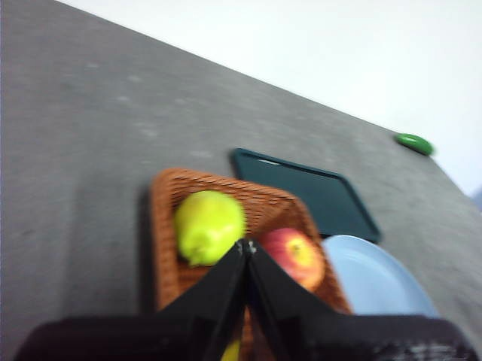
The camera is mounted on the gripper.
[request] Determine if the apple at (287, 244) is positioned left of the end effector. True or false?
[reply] false
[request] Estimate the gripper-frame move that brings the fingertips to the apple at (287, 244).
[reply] 4.0 cm to the right, 10.4 cm down, 17.7 cm forward
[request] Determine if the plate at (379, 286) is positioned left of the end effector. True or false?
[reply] false
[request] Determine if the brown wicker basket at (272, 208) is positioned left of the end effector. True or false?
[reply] false
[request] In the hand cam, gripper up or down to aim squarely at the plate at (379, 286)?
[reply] down
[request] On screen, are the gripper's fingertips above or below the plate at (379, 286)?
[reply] above
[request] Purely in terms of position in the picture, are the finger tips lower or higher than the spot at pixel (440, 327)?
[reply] higher
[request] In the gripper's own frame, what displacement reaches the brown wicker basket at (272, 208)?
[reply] 3.2 cm to the right, 11.0 cm down, 27.2 cm forward
